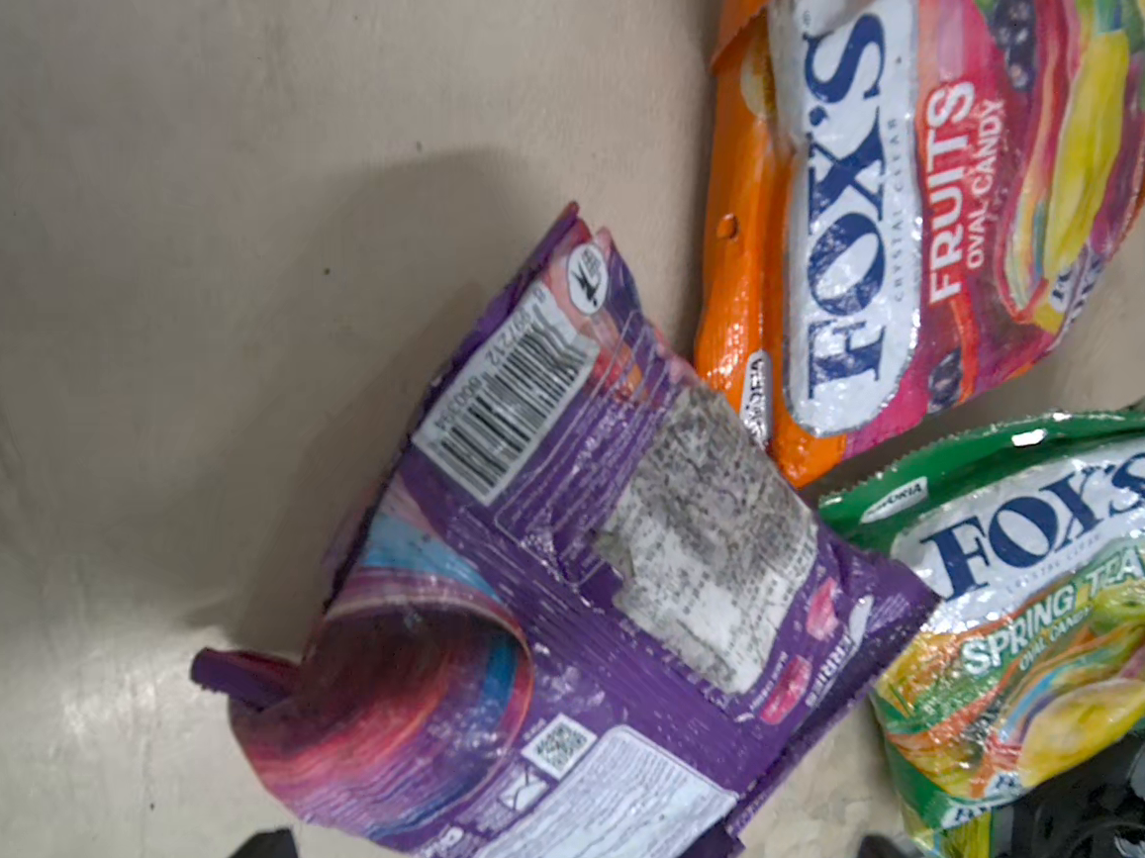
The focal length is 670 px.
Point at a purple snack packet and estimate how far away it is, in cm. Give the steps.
Location: (603, 629)
Endpoints: (392, 848), (741, 424)
Apparent size = √((741 − 392)² + (848 − 424)²) = 549 px
Physical size ≈ 11.1 cm
Depth = focal length × physical size ÷ apparent size = 670 × 11.1 ÷ 549 = 13.5 cm
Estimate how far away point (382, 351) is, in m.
0.143
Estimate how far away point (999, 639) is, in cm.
20.0
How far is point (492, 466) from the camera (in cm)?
11.6
